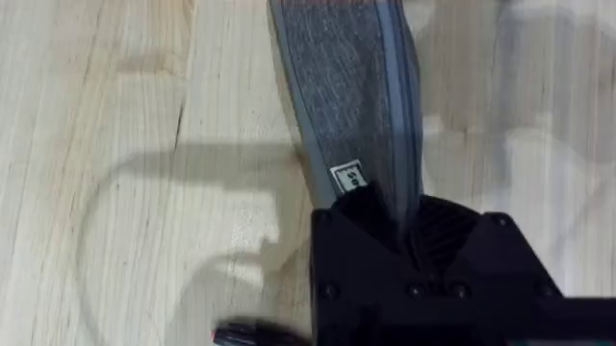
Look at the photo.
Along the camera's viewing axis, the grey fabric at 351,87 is 195 millimeters out.
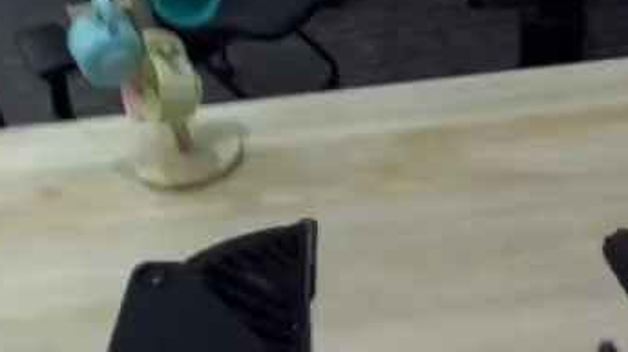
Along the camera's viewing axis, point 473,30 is 2814 millimeters out.
